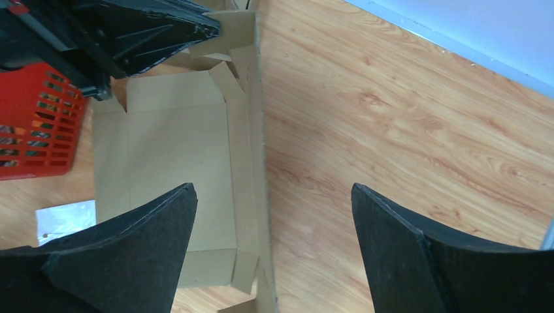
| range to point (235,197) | 490 millimetres |
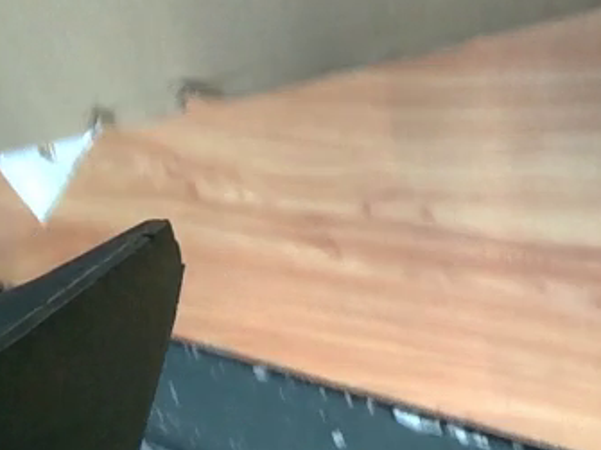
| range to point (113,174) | 363 millimetres |
